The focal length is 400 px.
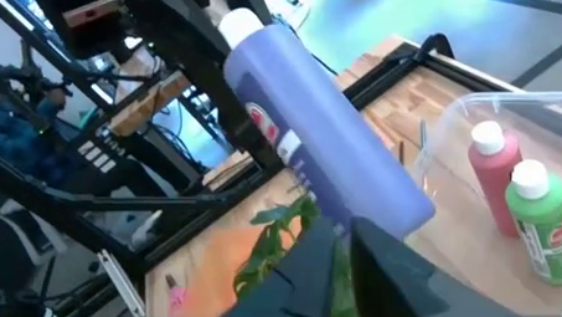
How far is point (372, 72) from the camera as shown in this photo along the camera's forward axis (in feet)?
2.85

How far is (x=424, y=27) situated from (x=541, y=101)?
2.43 metres

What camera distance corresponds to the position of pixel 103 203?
772 millimetres

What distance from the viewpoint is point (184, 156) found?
78.43 inches

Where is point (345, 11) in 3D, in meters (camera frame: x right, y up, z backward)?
(0.556, 1.251, -3.438)

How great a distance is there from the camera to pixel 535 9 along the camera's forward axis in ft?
6.92

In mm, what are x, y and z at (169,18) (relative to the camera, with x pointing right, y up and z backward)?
(-69, 87, -257)

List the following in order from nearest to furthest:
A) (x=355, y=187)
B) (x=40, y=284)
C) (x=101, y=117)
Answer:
(x=355, y=187), (x=101, y=117), (x=40, y=284)

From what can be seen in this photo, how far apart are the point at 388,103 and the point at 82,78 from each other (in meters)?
1.62

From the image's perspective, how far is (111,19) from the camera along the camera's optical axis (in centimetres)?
27.2

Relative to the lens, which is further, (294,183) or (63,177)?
(63,177)

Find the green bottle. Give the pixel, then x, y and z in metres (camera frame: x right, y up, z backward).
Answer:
[541, 229], at (0.236, -0.064, -0.344)

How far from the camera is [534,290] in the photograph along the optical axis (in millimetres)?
419

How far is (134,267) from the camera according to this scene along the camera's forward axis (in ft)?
2.84

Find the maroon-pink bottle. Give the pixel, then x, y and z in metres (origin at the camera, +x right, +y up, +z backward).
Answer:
(495, 179), at (0.226, -0.022, -0.406)

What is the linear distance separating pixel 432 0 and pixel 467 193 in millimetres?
2625

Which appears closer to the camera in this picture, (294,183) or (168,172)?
(294,183)

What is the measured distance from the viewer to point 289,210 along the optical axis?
412mm

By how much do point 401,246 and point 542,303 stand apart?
0.43 m
